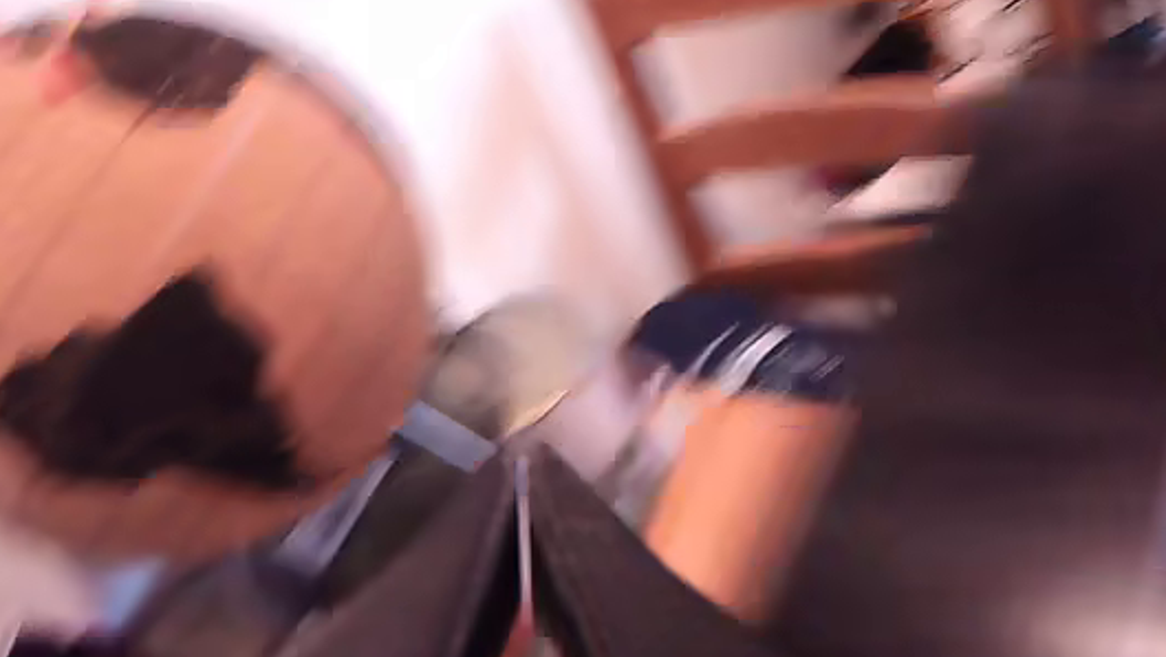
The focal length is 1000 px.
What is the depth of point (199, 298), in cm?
35.9
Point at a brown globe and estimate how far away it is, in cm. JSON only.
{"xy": [133, 287], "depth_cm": 34.9}
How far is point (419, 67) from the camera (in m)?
0.778
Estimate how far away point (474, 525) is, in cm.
10.6
